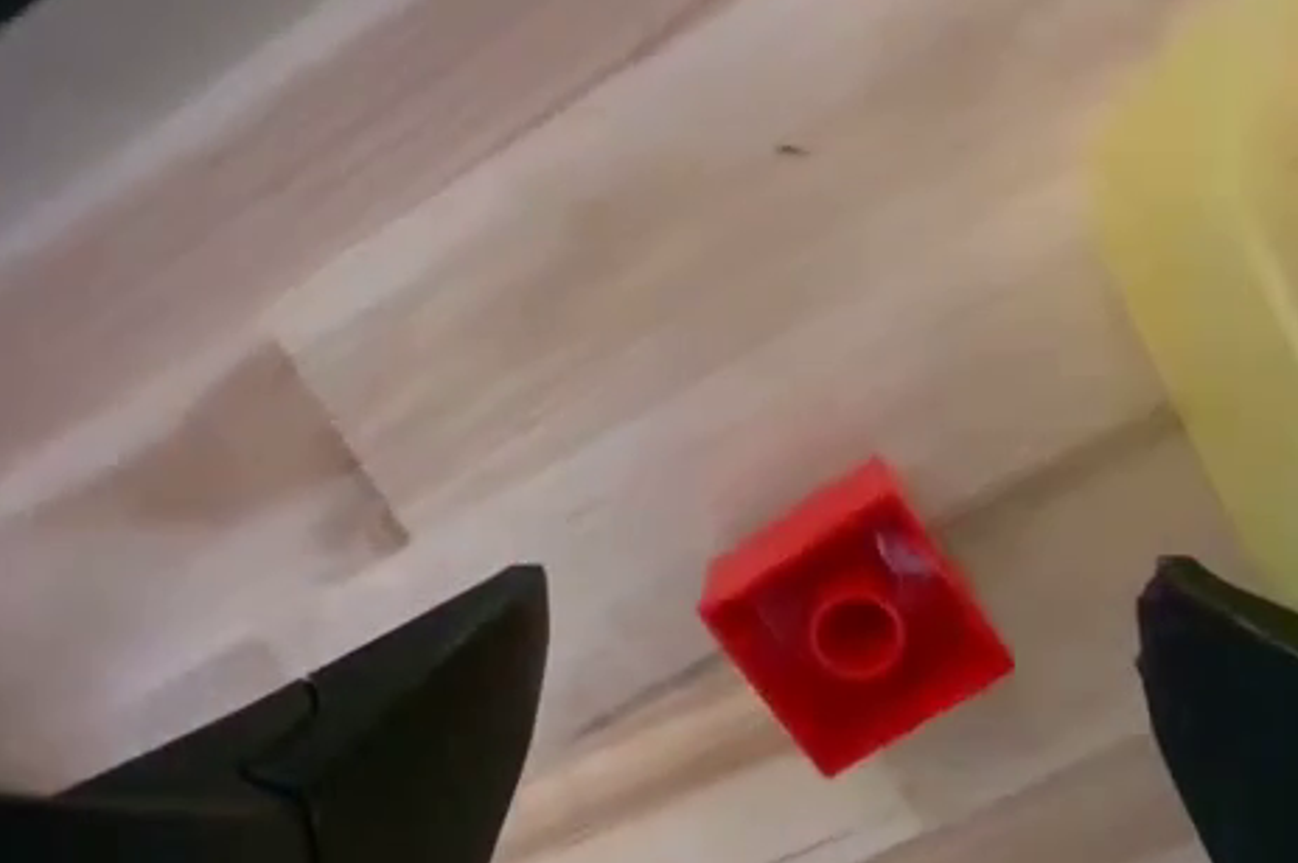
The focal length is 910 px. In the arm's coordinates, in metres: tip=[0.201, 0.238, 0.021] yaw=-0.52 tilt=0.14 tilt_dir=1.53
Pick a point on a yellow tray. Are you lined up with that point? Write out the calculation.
Yellow tray: pixel (1254, 348)
Going straight down, the gripper lands at: (835, 556)
Offset right in the image ≈ 0.061 m
Offset up in the image ≈ 0.027 m
Image right, in the arm's axes = (cos(yaw), sin(yaw)) = (cos(-0.52), sin(-0.52)) = (0.868, -0.497)
Image up, in the arm's axes = (-sin(yaw), cos(yaw)) = (0.497, 0.868)
Move = offset right × image right + offset up × image up = 0.061 × (0.868, -0.497) + 0.027 × (0.497, 0.868) = (0.066, -0.007) m
New position = tip + move = (0.201, 0.238) + (0.066, -0.007) = (0.267, 0.231) m
Length of the move = √(0.066² + (-0.007)²) = 0.066 m
Lined up (within 0.02 m)? 0.066 ≥ 0.02, so no
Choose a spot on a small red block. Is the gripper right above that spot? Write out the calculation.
Small red block: pixel (850, 615)
Going straight down, the gripper lands at: (835, 556)
Offset right in the image ≈ 0.002 m
Offset up in the image ≈ -0.009 m
Image right, in the arm's axes = (cos(yaw), sin(yaw)) = (cos(-0.52), sin(-0.52)) = (0.868, -0.497)
Image up, in the arm's axes = (-sin(yaw), cos(yaw)) = (0.497, 0.868)
Move = offset right × image right + offset up × image up = 0.002 × (0.868, -0.497) + (-0.009) × (0.497, 0.868) = (-0.003, -0.009) m
New position = tip + move = (0.201, 0.238) + (-0.003, -0.009) = (0.198, 0.229) m
Length of the move = √((-0.003)² + (-0.009)²) = 0.009 m
Lined up (within 0.02 m)? 0.009 < 0.02, so yes
